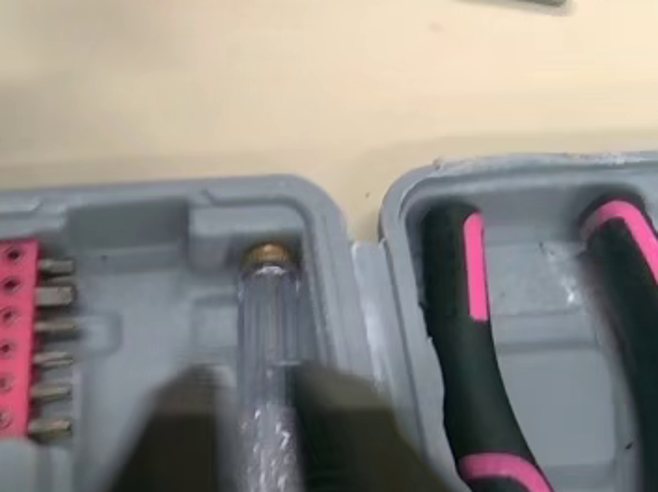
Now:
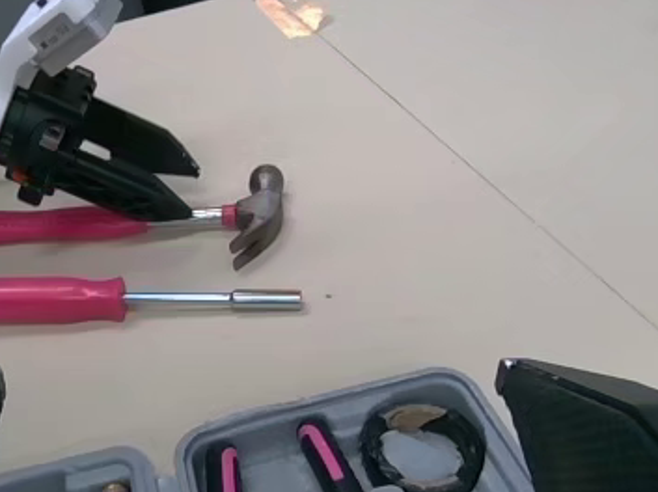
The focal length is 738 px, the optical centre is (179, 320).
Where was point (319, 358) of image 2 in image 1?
[595, 91]
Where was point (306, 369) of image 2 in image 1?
[573, 105]
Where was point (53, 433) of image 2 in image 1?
[153, 131]
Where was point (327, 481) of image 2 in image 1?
[651, 308]
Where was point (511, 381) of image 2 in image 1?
on the gripper
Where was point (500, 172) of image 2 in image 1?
out of view
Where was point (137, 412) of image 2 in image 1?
[293, 123]
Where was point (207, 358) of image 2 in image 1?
[410, 56]
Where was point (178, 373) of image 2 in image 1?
[361, 72]
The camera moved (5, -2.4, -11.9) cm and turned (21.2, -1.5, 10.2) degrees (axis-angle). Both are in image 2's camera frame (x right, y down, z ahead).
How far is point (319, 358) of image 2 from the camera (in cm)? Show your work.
In image 1: (595, 91)
Lens distortion: small
Corrected for the turn = (595, 91) rotated by (-21.2, 1.5, -10.2) degrees = (573, 301)
Shift in x = 573 - 319 = 254 px
Pixels from centre = 573 - 179 = 394 px
Depth = (focal length × move right - pixels from centre × move ahead) / shift = (738 × 5 - 394 × (-11.9)) / 254 = (3690 - (-4688.6)) / 254 = 8378.6 / 254 = 33.0 cm
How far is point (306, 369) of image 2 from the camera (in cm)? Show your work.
In image 1: (573, 105)
Lens distortion: small
Corrected for the turn = (573, 105) rotated by (-21.2, 1.5, -10.2) degrees = (558, 317)
Shift in x = 558 - 306 = 252 px
Pixels from centre = 558 - 179 = 379 px
Depth = (focal length × move right - pixels from centre × move ahead) / shift = (738 × 5 - 379 × (-11.9)) / 252 = (3690 - (-4510.1)) / 252 = 8200.1 / 252 = 32.5 cm
